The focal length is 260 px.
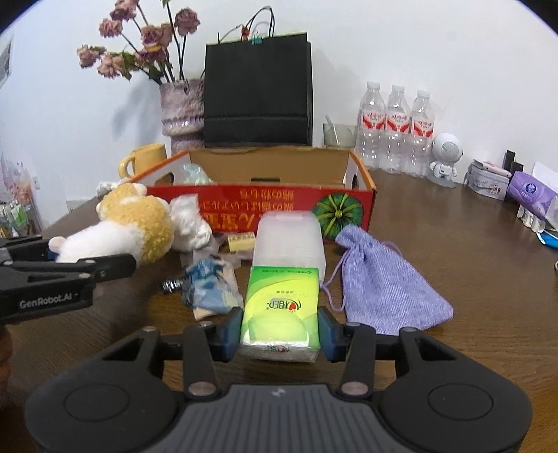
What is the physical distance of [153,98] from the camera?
2.161 ft

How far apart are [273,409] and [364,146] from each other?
2.073ft

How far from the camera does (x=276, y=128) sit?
53.6cm

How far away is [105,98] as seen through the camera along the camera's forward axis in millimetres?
679

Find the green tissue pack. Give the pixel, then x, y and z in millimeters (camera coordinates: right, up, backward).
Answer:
(283, 307), at (2, -31, -145)

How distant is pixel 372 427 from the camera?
0.04 meters

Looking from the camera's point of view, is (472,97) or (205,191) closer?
(205,191)

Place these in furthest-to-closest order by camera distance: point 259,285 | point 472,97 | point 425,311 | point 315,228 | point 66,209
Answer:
point 66,209 > point 472,97 > point 315,228 > point 425,311 > point 259,285

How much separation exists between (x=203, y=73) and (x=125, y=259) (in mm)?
610

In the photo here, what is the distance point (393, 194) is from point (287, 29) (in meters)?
0.50

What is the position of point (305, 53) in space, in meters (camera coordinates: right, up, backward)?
(0.052, 0.413, -0.424)

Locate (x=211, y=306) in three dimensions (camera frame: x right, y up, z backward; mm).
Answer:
(-55, -43, -199)

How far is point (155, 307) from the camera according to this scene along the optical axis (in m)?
0.22

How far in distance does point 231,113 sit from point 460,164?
613mm

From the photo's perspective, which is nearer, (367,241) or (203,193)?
(367,241)

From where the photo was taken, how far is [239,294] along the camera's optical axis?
0.21 m

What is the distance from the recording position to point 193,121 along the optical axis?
575mm

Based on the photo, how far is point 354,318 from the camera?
19.8cm
